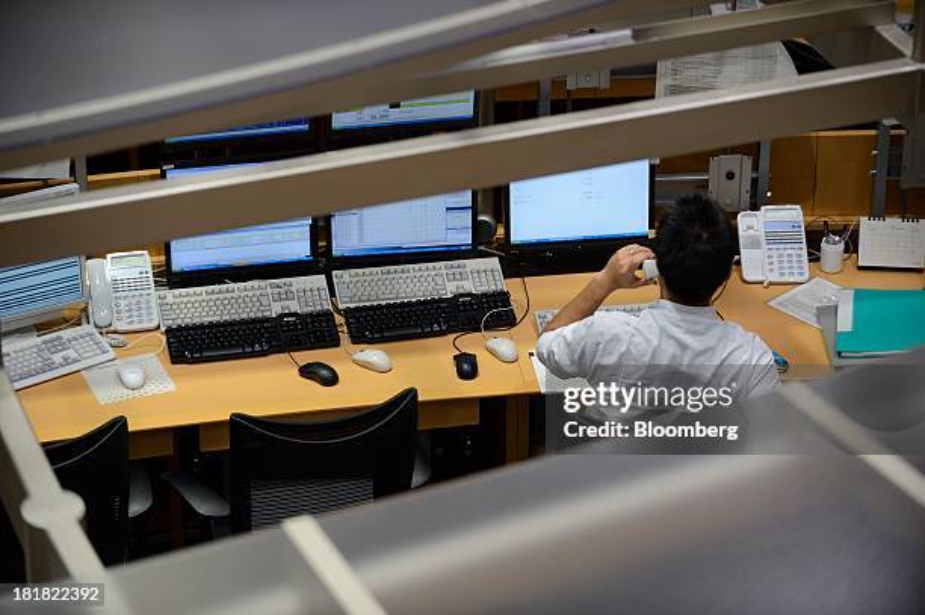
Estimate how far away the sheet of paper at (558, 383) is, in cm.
345.9
